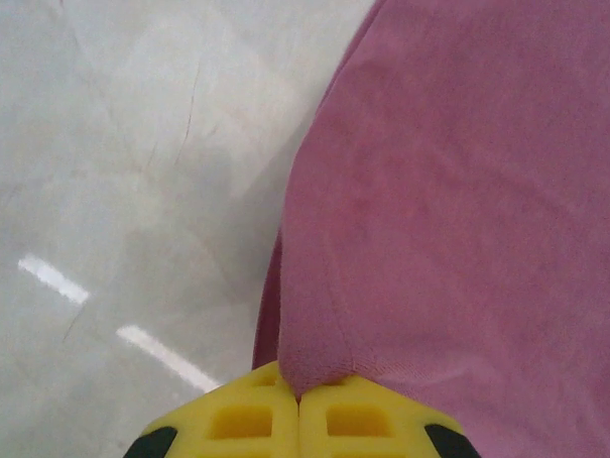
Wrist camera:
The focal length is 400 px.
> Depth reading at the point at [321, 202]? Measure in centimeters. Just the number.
16.4
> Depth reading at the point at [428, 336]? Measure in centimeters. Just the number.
18.7
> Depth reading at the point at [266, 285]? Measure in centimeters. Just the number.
16.6
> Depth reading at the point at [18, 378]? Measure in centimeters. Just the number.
14.6
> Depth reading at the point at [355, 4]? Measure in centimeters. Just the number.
16.0
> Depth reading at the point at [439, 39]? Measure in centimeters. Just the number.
17.1
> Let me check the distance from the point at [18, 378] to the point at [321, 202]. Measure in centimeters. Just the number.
13.5
